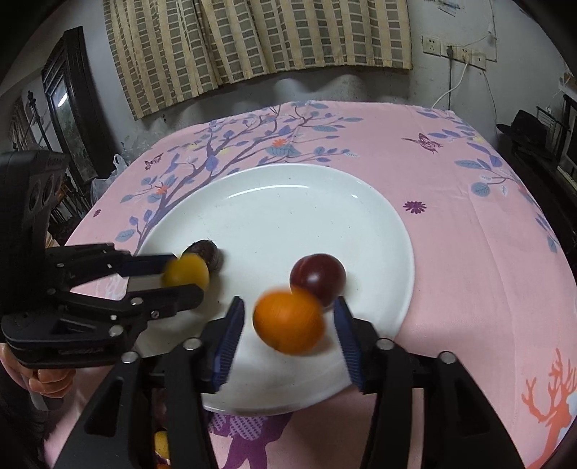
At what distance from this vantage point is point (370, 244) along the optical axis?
184 millimetres

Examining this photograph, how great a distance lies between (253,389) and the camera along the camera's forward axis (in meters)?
0.121

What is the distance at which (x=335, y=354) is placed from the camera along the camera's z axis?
132 mm

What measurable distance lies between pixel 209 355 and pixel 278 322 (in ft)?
0.132

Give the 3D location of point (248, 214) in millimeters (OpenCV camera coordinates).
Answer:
(-46, -35, 247)

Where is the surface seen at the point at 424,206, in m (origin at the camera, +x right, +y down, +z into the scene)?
(0.148, -0.043, 0.210)

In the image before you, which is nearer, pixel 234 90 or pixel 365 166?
pixel 365 166

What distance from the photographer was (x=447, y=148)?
11.17 inches

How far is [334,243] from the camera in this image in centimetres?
19.9

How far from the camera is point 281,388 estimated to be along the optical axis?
0.117 metres

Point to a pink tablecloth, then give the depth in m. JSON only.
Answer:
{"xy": [469, 253], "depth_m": 0.159}

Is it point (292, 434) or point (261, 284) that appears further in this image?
point (261, 284)

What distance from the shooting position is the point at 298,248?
203mm

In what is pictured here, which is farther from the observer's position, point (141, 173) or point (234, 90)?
point (234, 90)

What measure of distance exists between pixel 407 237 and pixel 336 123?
34.4 centimetres

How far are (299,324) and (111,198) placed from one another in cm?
53.6

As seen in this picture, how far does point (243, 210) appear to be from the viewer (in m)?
0.252

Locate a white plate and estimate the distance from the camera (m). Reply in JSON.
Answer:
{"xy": [379, 231], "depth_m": 0.183}

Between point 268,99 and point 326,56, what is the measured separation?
0.345 meters
